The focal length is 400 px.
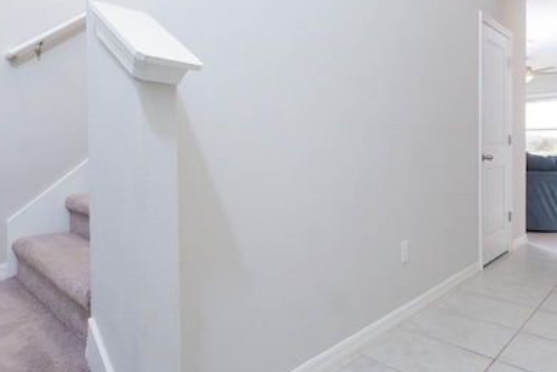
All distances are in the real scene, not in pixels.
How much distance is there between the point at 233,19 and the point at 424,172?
1.52 metres

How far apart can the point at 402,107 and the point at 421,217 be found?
2.09 ft

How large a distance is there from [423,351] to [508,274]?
1.52 meters

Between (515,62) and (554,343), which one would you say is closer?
(554,343)

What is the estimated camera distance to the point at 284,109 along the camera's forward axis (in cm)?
144

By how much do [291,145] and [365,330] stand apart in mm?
997

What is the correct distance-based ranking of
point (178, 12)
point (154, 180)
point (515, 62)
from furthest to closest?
1. point (515, 62)
2. point (178, 12)
3. point (154, 180)

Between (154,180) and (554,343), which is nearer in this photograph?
(154,180)

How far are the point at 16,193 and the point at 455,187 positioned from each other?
2502 mm

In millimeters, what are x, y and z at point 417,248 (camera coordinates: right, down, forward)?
(747, 330, 2314)

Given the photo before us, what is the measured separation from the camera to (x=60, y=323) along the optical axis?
1.32 meters

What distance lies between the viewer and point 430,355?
6.30 feet

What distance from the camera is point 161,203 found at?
3.04ft

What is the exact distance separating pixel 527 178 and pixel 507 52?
1820 millimetres

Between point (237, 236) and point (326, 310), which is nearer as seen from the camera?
point (237, 236)

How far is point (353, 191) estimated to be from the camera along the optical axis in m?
1.80

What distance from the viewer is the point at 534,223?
15.3ft

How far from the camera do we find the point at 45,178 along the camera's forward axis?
1810mm

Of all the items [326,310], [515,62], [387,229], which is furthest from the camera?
[515,62]

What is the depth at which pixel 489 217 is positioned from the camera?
326 cm

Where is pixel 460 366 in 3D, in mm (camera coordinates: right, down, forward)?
(754, 753, 1838)

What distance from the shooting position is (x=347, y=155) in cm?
176

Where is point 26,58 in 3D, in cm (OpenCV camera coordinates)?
(-118, -60, 171)
